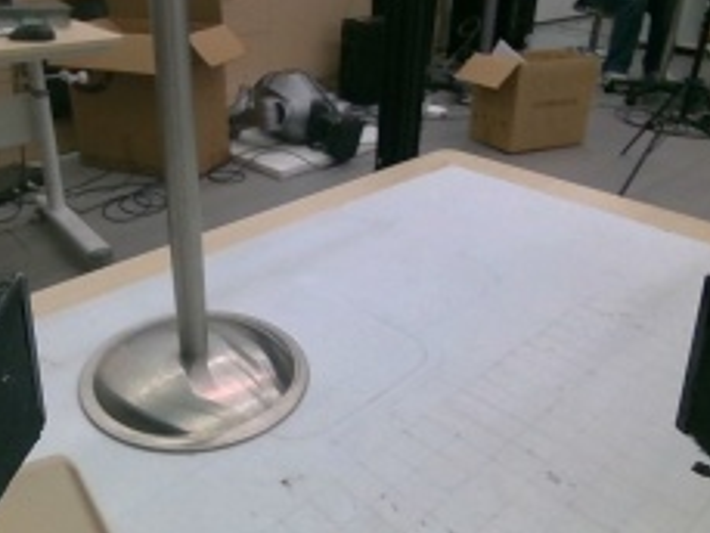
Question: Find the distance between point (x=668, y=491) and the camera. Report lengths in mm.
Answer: Estimated at 375 mm.

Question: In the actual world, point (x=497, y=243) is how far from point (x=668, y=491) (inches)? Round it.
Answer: My estimate is 12 in.

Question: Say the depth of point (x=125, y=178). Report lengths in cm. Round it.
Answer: Approximately 248 cm.

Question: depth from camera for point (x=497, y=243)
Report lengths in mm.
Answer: Maybe 638 mm.

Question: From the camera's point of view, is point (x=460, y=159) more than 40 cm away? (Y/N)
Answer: Y

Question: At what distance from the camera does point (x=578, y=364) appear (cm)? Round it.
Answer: Point (x=578, y=364) sits about 48 cm away.

